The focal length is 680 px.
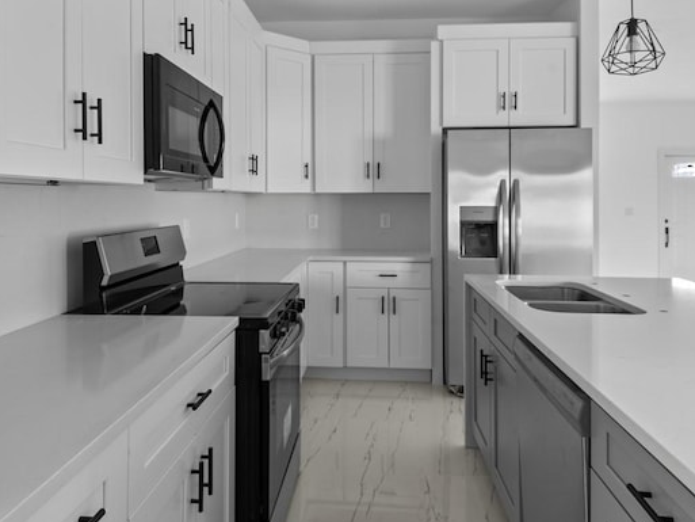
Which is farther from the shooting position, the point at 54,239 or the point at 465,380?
the point at 465,380

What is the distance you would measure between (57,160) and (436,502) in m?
1.93

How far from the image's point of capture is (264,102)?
4497 millimetres

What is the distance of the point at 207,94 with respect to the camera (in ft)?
8.85

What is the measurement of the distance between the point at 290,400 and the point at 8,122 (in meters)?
1.51

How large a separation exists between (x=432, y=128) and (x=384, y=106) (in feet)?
1.41

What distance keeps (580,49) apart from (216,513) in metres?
3.66

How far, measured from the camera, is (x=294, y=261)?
4170 mm

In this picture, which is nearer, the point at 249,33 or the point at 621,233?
the point at 249,33

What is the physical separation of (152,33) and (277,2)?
2.61 metres

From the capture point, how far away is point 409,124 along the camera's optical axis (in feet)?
15.3

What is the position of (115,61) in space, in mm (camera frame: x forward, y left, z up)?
(1844, 633, 544)

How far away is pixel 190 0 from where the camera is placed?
257 centimetres

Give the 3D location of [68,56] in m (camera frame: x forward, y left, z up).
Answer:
(1.55, 0.64, 0.47)

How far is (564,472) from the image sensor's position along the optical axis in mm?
1602

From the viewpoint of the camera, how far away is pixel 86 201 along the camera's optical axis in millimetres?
2314

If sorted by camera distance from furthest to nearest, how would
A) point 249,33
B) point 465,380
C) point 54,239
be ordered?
point 249,33, point 465,380, point 54,239

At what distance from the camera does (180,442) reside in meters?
1.47

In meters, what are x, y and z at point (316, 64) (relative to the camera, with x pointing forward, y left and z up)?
(4.67, 0.21, 1.35)

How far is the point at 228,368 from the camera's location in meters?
1.94

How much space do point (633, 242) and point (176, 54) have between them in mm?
7592

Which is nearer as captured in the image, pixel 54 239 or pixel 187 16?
pixel 54 239

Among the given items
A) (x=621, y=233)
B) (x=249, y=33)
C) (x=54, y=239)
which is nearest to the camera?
(x=54, y=239)
